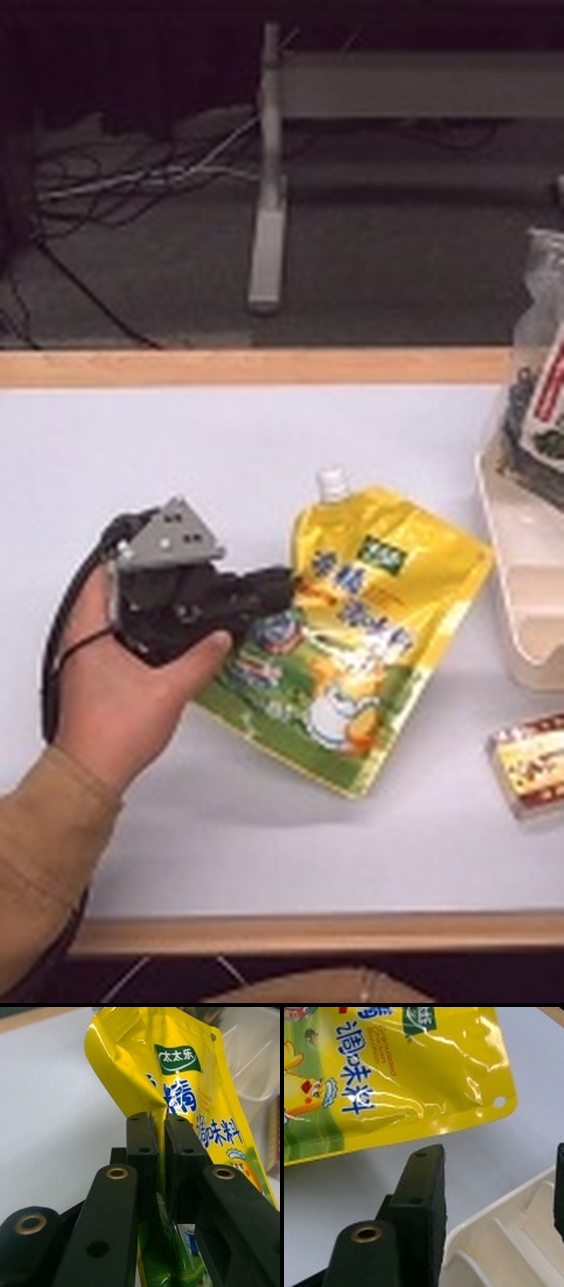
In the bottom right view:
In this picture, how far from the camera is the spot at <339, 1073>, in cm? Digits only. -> 22.4
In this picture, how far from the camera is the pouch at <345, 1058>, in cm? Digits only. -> 22.6
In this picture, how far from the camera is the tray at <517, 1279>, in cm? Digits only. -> 19.6
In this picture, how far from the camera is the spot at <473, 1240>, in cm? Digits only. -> 21.1
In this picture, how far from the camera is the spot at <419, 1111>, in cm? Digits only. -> 21.2
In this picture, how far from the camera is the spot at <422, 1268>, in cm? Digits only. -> 7.3
